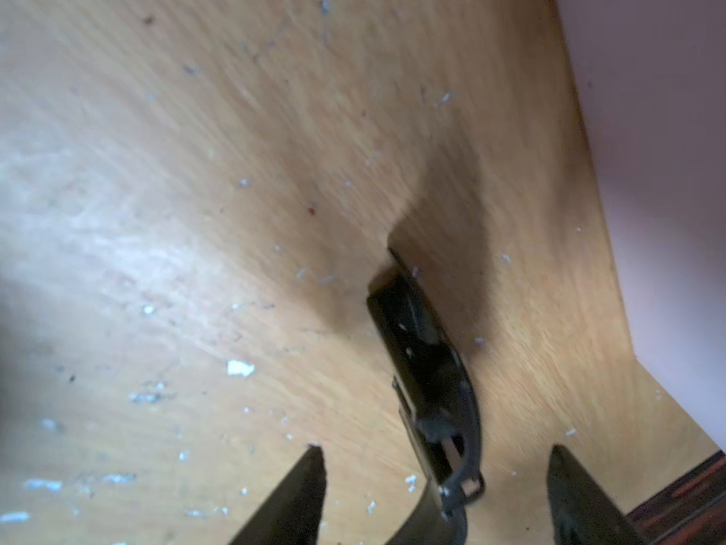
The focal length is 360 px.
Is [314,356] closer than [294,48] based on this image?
No

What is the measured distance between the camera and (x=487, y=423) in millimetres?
186

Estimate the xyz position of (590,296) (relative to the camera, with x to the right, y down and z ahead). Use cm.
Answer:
(10.1, 1.0, 14.4)

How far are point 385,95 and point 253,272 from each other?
53 millimetres

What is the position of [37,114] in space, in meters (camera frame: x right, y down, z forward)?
(-0.055, -0.026, 0.070)

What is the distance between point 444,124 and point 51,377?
114mm

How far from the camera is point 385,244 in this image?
0.101 metres

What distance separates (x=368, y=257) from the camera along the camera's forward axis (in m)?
0.103

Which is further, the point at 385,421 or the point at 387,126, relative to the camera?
the point at 385,421

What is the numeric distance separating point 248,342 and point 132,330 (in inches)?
1.07

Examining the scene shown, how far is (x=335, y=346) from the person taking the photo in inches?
4.78

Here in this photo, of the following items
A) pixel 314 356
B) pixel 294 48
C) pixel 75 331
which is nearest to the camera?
pixel 294 48

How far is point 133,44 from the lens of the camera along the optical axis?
0.218 feet

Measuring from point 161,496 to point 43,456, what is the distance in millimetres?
42

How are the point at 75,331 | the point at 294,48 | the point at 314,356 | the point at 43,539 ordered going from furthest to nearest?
the point at 43,539, the point at 314,356, the point at 75,331, the point at 294,48

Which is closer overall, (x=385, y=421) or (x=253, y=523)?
(x=253, y=523)

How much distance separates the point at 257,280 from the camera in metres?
0.099

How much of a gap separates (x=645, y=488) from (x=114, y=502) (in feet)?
2.025

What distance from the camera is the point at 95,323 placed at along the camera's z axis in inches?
3.81

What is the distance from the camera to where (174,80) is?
0.070m

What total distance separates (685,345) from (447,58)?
12.6 centimetres

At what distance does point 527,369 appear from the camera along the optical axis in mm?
165

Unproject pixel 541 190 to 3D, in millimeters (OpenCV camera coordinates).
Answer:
(56, -24, 103)
